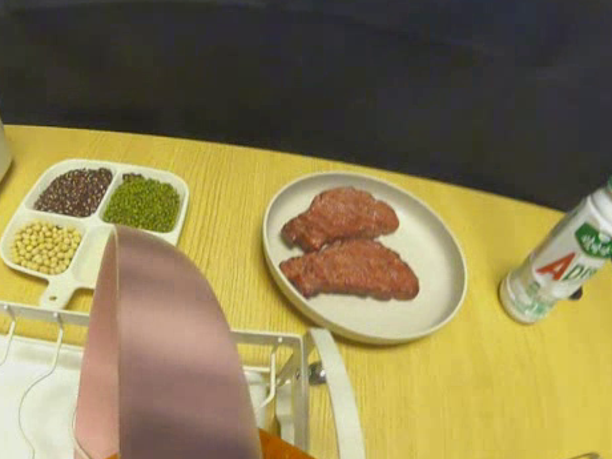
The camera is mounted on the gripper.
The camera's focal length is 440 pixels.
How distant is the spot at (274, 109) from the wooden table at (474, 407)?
44.3 centimeters

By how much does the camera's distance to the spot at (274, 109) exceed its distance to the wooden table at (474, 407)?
21.5 centimeters

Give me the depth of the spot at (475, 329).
38.7 centimeters

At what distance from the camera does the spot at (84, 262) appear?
32.0 centimeters

